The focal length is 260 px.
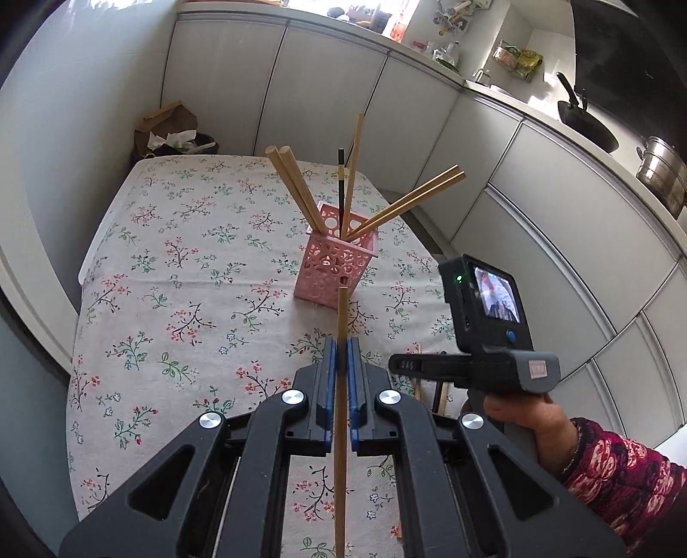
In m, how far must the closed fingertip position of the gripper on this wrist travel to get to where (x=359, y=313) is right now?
0.218

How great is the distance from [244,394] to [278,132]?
3.148ft

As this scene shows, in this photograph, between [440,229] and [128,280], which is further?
[440,229]

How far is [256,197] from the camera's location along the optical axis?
455 mm

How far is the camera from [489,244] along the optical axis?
0.905 meters

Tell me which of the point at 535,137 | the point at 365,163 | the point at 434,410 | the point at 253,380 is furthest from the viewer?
the point at 365,163

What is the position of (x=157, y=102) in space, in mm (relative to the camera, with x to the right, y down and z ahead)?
(-650, -624, 587)

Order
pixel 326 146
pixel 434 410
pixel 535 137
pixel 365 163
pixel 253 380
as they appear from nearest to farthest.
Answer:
pixel 253 380 → pixel 434 410 → pixel 535 137 → pixel 326 146 → pixel 365 163

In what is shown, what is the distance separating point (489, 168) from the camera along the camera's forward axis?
86.2 centimetres

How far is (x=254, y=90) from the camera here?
72.2 centimetres

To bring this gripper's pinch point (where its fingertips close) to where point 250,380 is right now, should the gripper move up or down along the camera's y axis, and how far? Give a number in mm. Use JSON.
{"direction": "down", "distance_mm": 61}

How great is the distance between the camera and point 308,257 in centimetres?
28.7

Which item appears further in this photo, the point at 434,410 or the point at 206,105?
the point at 206,105

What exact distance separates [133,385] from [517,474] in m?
0.287

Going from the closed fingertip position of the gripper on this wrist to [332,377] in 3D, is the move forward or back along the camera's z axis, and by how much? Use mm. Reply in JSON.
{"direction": "back", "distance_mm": 38}

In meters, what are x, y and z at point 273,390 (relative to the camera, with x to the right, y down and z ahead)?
(-0.069, 0.106, 0.238)

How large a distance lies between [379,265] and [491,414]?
1.064ft

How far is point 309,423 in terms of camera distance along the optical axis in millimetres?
71

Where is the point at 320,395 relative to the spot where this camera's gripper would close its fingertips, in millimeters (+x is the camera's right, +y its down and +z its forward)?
(-8, 3, -48)

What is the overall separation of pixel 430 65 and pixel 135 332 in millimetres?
1256

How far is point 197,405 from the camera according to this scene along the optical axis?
19.8 centimetres

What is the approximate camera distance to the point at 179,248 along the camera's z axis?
0.316 m

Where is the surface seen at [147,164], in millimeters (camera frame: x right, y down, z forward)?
(-432, -260, 423)

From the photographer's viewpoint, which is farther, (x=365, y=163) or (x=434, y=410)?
(x=365, y=163)

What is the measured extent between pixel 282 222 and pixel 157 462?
0.414 meters

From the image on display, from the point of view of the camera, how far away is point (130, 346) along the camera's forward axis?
205 millimetres

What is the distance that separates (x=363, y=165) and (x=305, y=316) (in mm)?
992
